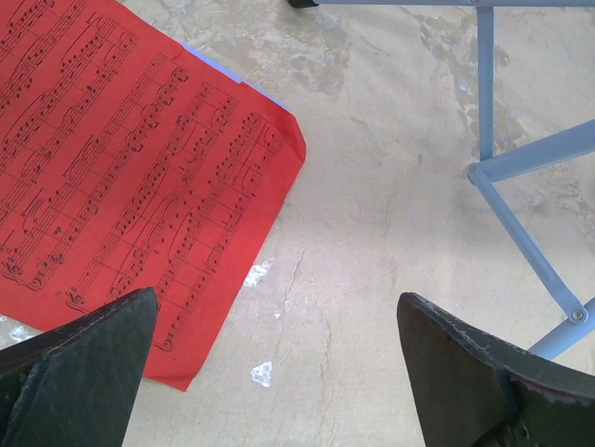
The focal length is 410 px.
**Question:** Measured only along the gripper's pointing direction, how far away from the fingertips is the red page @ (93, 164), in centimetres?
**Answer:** I'd say 12.7 centimetres.

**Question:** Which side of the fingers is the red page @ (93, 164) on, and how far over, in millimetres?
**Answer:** My estimate is 123 millimetres left.

